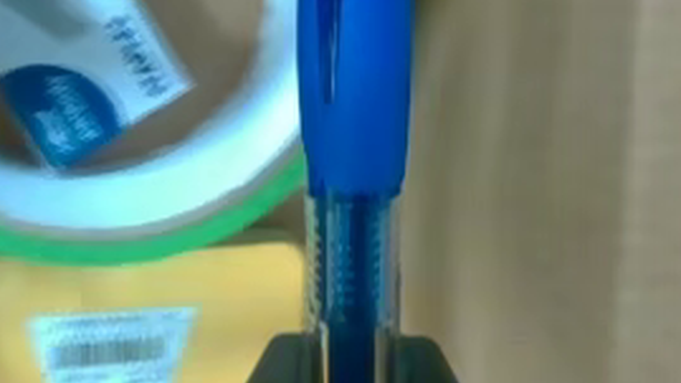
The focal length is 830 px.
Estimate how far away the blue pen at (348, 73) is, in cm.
8.4
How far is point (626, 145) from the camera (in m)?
0.11
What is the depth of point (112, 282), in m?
0.16
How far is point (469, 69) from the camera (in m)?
0.14
